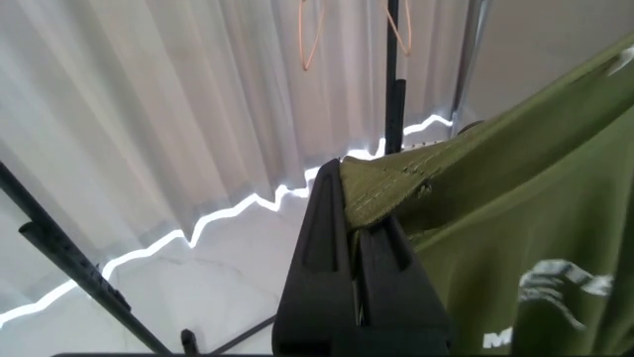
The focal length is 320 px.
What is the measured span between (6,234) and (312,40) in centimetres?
124.1

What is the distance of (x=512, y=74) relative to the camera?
1403mm

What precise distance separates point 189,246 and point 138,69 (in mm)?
715

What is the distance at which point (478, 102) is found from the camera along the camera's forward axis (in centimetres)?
160.1

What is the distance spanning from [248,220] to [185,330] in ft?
1.668

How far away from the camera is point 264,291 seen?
118.2 cm

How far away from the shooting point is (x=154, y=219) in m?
1.287

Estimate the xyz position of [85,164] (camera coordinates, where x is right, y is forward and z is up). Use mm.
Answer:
(-771, 1056, 50)

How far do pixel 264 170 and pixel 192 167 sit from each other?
0.957 ft

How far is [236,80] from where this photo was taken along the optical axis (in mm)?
1167

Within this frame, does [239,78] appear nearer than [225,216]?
Yes

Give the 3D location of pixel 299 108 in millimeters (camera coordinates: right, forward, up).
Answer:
(-78, 1368, 298)

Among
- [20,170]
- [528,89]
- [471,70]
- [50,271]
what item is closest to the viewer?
[20,170]

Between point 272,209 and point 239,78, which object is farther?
point 272,209

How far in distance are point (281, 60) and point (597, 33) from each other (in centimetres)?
110.4

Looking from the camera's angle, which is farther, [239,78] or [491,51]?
[491,51]

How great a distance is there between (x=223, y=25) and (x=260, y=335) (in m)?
1.025

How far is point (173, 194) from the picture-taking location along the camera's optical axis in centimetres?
125.6

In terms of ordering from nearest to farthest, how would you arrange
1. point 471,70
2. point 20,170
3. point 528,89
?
point 20,170 → point 528,89 → point 471,70

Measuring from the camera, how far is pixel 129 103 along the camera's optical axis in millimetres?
1032

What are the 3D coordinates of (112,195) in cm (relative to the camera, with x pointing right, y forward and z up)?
(-74.3, 115.3, -6.0)

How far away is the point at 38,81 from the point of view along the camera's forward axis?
2.923 ft

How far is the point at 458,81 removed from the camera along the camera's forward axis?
1699 mm
